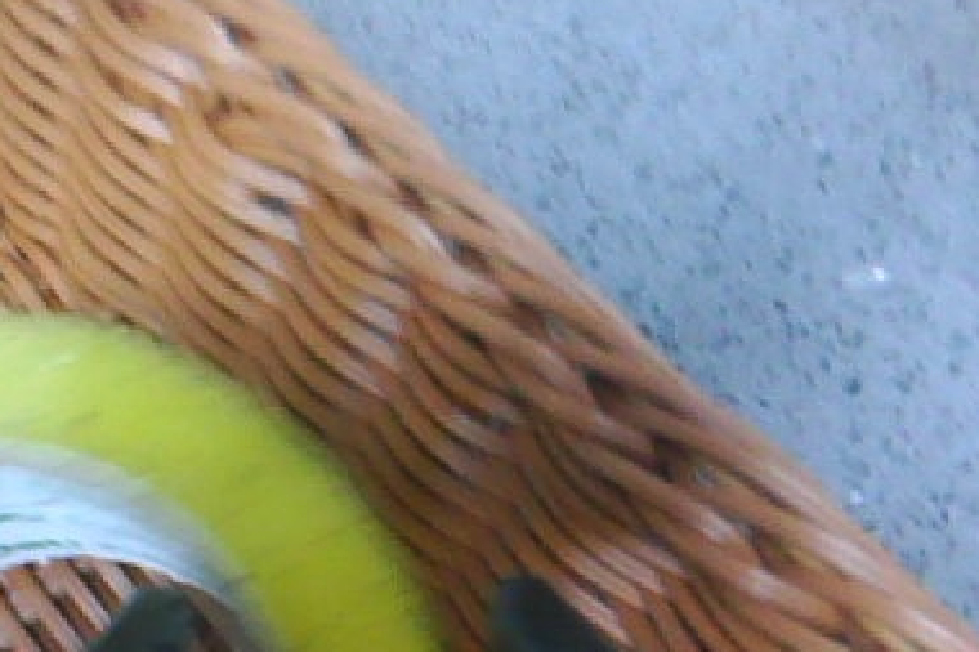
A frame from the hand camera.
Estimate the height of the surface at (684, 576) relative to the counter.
Its height is 2.4 inches.
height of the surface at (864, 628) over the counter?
Its height is 2.6 inches.
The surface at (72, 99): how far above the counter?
Its height is 1.9 inches.
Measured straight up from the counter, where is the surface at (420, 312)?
It's 2.4 inches up.
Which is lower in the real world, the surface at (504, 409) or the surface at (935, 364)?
The surface at (935, 364) is lower.
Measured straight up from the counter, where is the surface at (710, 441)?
It's 2.7 inches up.
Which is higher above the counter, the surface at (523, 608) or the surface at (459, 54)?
The surface at (523, 608) is higher.
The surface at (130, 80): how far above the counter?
It's 2.3 inches up.
